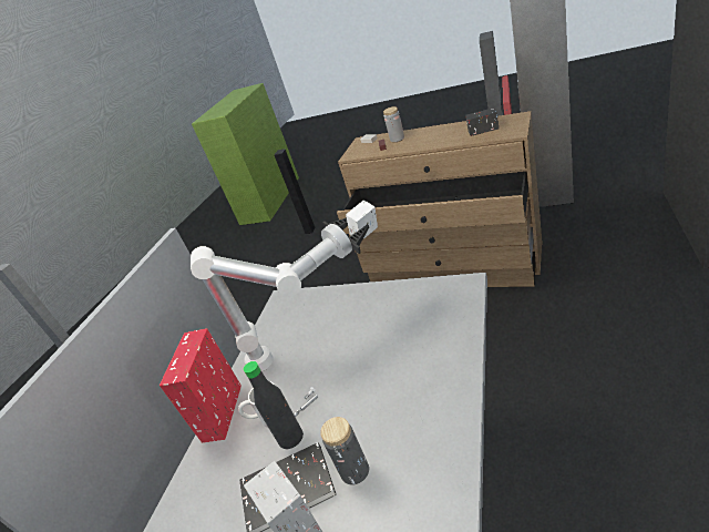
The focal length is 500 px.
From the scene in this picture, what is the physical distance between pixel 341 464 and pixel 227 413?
0.384m

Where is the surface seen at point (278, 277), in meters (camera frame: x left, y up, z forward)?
(0.170, -0.026, 1.107)

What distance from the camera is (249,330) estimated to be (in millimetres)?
1263

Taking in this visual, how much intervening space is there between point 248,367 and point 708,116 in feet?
6.268

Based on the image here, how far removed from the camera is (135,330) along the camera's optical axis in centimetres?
136.6

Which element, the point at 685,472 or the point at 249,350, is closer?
the point at 249,350

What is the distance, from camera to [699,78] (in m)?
1.895

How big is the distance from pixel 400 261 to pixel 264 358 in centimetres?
117.8

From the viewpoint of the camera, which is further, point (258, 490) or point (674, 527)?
point (674, 527)

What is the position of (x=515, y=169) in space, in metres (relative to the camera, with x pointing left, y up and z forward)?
(-0.661, 0.398, 2.031)

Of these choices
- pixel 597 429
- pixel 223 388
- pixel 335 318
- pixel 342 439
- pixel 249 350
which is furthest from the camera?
pixel 597 429

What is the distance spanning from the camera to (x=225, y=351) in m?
1.743

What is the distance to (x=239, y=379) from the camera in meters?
1.310

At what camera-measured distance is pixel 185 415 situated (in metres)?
1.109

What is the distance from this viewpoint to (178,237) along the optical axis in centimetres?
156.9

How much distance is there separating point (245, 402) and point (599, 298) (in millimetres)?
1618

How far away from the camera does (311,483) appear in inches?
38.46
